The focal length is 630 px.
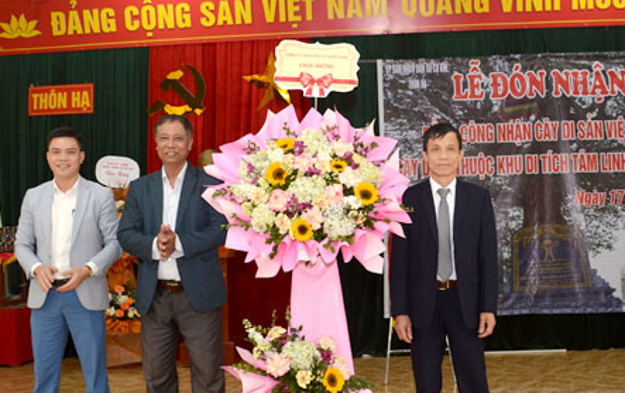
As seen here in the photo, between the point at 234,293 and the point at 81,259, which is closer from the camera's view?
the point at 81,259

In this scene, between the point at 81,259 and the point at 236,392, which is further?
the point at 236,392

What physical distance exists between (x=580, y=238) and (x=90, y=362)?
4256 millimetres

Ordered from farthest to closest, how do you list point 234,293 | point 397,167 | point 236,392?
point 234,293
point 236,392
point 397,167

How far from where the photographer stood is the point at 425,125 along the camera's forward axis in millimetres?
5602

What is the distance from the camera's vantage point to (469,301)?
8.55ft

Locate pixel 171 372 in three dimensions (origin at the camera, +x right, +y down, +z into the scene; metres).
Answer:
(-0.63, 0.79, 2.79)

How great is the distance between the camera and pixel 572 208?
5.53 metres

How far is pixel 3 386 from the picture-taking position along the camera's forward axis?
4.46 metres

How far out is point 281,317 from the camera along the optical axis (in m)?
5.46

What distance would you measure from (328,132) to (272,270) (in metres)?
0.61

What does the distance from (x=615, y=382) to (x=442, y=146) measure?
274cm

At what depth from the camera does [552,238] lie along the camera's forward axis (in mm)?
5490

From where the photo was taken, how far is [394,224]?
256 cm

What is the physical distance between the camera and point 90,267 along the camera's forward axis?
2787 millimetres

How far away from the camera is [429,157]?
2.79 m

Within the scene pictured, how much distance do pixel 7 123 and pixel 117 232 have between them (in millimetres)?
3868

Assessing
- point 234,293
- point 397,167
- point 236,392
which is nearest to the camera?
point 397,167

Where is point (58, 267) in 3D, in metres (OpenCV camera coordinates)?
(-1.17, 0.33, 2.86)

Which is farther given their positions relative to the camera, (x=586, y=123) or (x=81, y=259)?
(x=586, y=123)

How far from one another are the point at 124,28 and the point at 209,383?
4.12 m

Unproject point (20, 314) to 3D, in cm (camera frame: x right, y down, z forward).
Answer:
(-247, 99, 522)

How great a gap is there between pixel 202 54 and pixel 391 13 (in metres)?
1.75
